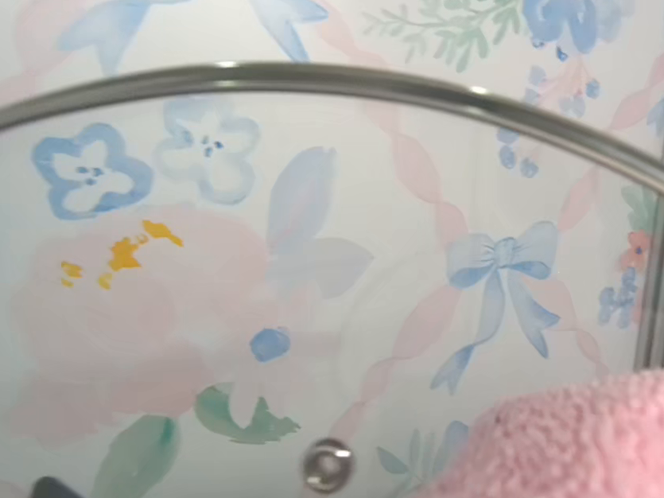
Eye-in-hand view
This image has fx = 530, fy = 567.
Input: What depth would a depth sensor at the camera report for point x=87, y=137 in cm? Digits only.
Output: 41.5
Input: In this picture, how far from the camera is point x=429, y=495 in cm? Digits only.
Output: 6.3
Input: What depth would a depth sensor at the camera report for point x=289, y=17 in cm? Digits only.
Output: 44.1
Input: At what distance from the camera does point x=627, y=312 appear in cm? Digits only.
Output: 63.0
